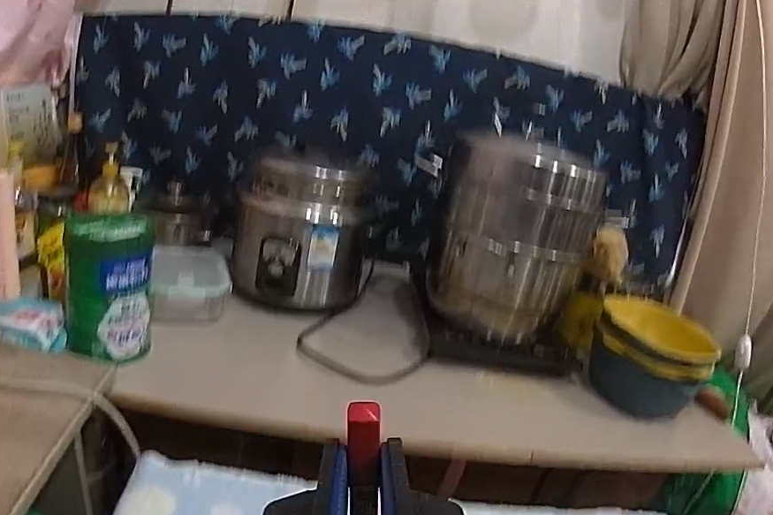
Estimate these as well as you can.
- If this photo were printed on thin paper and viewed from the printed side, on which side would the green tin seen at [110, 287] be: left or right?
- left
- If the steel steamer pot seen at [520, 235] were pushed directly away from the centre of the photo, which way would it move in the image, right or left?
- right
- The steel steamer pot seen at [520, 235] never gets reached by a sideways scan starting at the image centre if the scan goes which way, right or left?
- left
